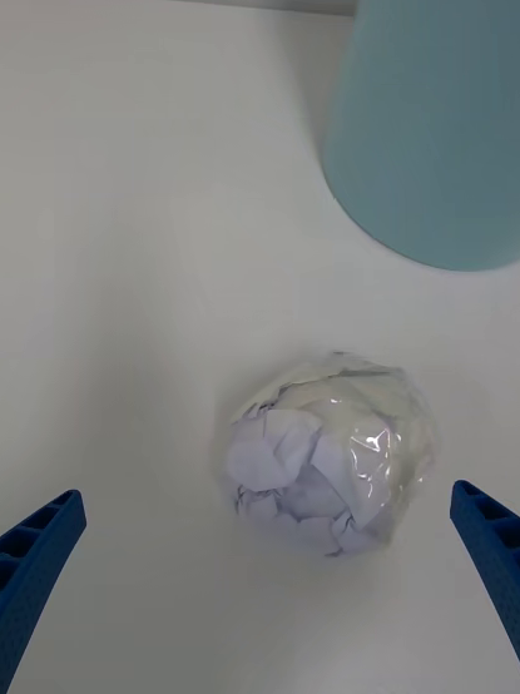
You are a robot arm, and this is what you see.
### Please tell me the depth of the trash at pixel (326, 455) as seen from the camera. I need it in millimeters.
about 154 mm

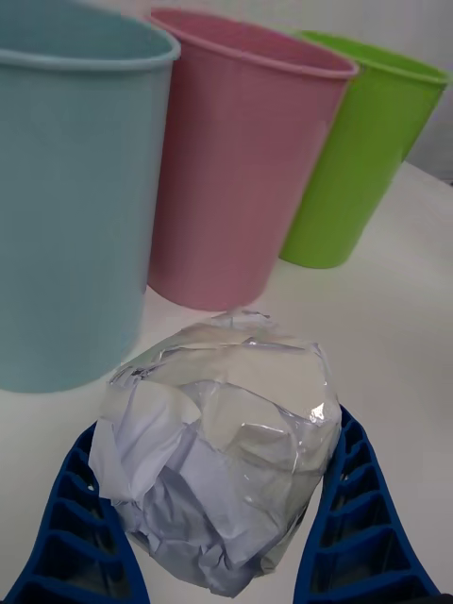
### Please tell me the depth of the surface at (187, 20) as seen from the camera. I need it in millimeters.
about 308 mm

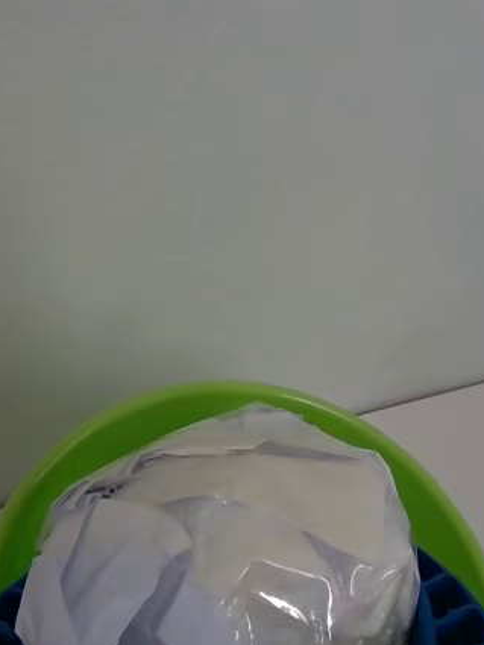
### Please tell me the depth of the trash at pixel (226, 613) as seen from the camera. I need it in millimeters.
about 84 mm

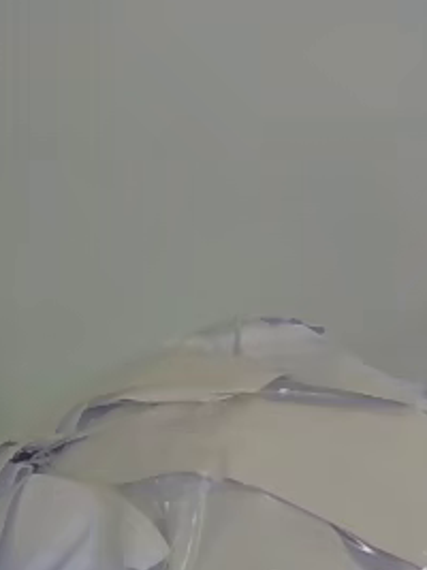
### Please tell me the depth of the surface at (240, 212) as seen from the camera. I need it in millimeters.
about 355 mm

